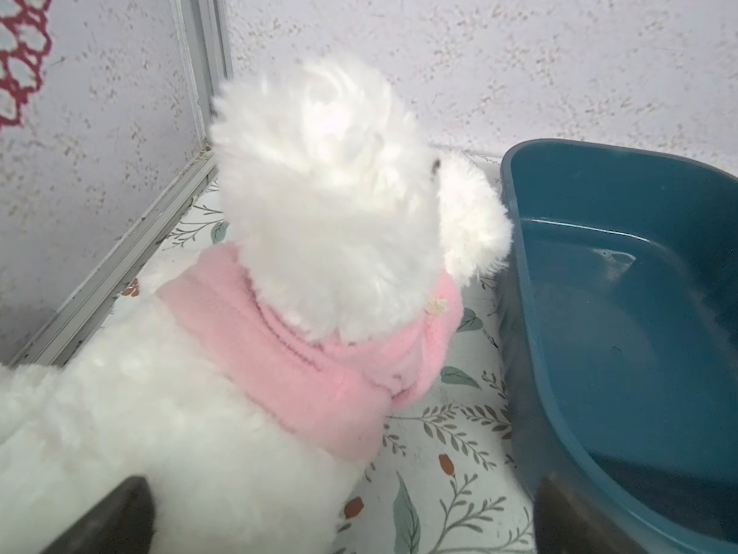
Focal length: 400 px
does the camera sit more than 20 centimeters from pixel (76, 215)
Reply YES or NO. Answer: YES
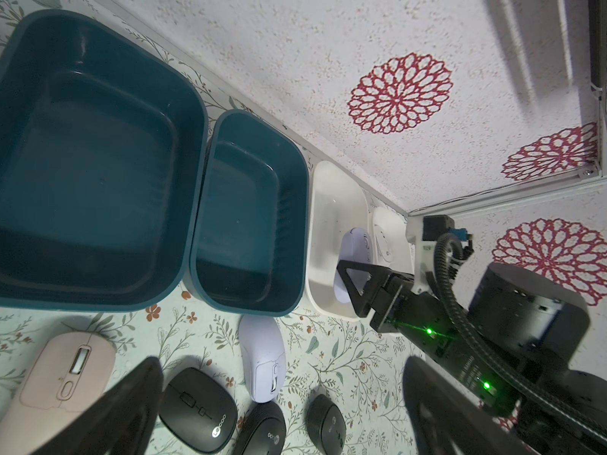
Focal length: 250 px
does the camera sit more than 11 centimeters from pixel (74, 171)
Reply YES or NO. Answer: YES
